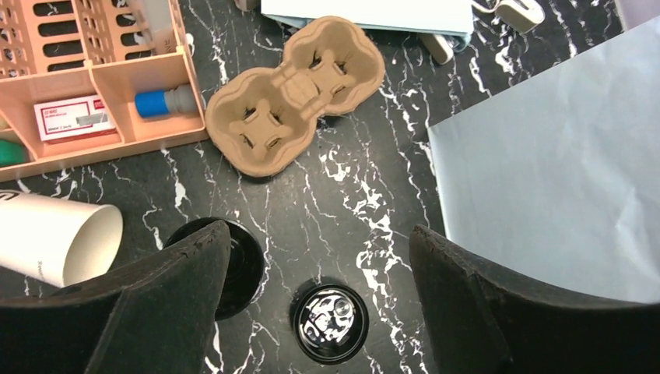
(1) If I stand where the camera is, which way do I move my hand to go from the white cup at (58, 238) to the dark cup at (237, 265), right or left?
Solution: right
(2) If a curtain were drawn across the photo starting from the right edge, would the white cup at (58, 238) be hidden before the centre is?
Solution: no
(3) Scanning the photo from top to bottom, which of the white cup at (58, 238) or the brown carrier would you reach last?
Solution: the white cup
(4) If horizontal pixel positions are counted from the image's left edge, is the dark cup at (237, 265)'s value smaller or larger than the gripper's?
Solution: smaller
